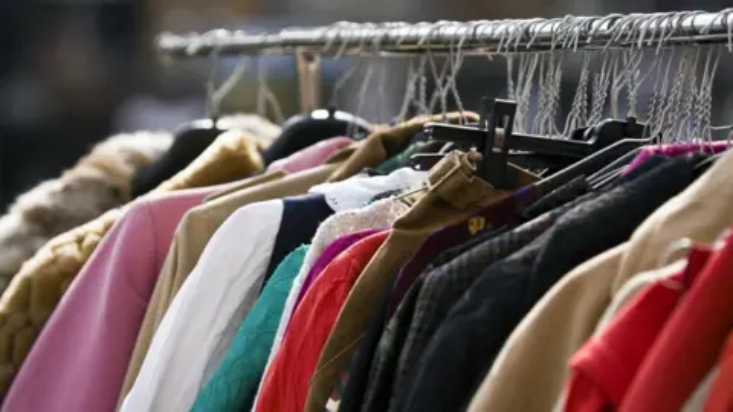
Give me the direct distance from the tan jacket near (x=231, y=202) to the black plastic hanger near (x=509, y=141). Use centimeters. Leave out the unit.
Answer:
54.8
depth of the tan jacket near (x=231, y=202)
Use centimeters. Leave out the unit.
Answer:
305.6
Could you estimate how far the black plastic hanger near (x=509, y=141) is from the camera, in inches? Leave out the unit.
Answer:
107.6
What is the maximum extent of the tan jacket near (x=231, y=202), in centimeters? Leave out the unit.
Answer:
75.1
